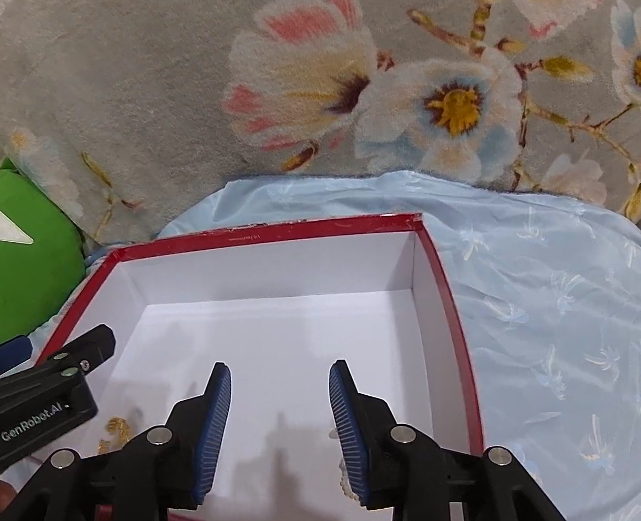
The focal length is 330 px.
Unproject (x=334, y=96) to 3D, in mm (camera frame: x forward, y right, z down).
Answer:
(333, 20, -180)

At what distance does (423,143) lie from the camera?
1.210ft

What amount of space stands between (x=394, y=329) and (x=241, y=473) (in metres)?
0.18

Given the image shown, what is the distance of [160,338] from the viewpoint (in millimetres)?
327

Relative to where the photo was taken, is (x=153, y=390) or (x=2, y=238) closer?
(x=153, y=390)

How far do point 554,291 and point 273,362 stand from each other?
0.30 m

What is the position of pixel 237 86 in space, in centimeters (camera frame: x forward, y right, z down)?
(32.2, -8.5, -19.4)

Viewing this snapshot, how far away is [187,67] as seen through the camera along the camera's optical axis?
0.30m

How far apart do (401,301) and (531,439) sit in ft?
0.60

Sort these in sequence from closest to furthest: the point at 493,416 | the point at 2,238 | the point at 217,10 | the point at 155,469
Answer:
1. the point at 155,469
2. the point at 493,416
3. the point at 217,10
4. the point at 2,238

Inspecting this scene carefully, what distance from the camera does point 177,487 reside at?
5.6 cm

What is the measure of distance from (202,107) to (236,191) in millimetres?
121

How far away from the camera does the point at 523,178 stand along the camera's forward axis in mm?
389

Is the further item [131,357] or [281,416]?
[131,357]

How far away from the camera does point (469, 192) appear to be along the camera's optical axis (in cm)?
36.8

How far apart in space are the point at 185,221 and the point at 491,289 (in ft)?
1.29

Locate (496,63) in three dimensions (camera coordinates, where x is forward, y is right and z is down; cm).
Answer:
(27.6, 19.6, -21.6)

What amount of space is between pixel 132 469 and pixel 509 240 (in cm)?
38.8

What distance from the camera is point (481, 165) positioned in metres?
0.38

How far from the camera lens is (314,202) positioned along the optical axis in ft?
1.27

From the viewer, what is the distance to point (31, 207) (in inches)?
15.11

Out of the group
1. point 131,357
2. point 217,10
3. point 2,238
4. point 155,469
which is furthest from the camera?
point 2,238
